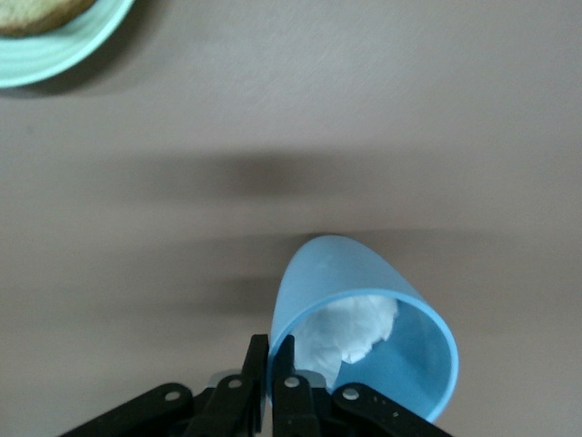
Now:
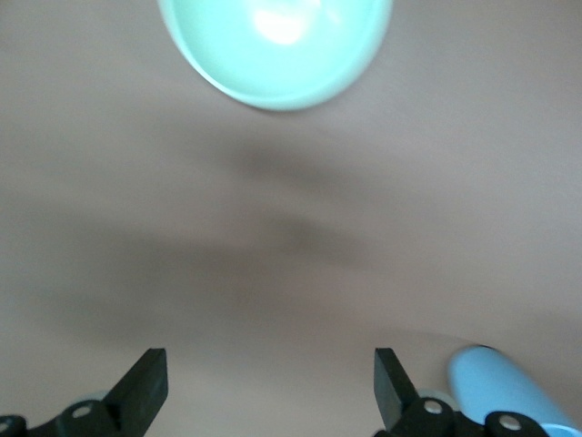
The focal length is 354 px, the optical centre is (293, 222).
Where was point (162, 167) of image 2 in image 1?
[459, 115]
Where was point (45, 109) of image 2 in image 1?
[295, 95]
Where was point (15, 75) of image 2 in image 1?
[252, 63]
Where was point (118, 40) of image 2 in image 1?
out of view
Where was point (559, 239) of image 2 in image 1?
out of view
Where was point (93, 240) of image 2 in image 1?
[379, 252]
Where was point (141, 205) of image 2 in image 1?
[437, 180]
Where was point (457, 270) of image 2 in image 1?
out of view
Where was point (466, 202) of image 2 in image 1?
out of view
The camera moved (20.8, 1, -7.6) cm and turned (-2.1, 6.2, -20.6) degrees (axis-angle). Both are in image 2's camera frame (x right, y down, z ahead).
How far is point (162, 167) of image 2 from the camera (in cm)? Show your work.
In image 1: (459, 115)
Lens distortion: small
With the camera's turn undone = (459, 115) rotated by (2.1, -6.2, 20.6) degrees = (444, 163)
Parallax in x = 444 - 162 = 282 px
Pixels from centre = 444 - 293 = 151 px
Depth = (focal length × move right - pixels from centre × move ahead) / parallax = (354 × 20.8 - 151 × (-7.6)) / 282 = (7363.2 - (-1147.6)) / 282 = 8510.8 / 282 = 30.2 cm
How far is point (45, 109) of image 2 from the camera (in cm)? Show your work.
In image 1: (295, 95)
Lens distortion: small
With the camera's turn undone = (295, 95) rotated by (2.1, -6.2, 20.6) degrees = (305, 83)
Parallax in x = 305 - 45 = 260 px
Pixels from centre = 305 - 293 = 12 px
Depth = (focal length × move right - pixels from centre × move ahead) / parallax = (354 × 20.8 - 12 × (-7.6)) / 260 = (7363.2 - (-91.2)) / 260 = 7454.4 / 260 = 28.7 cm
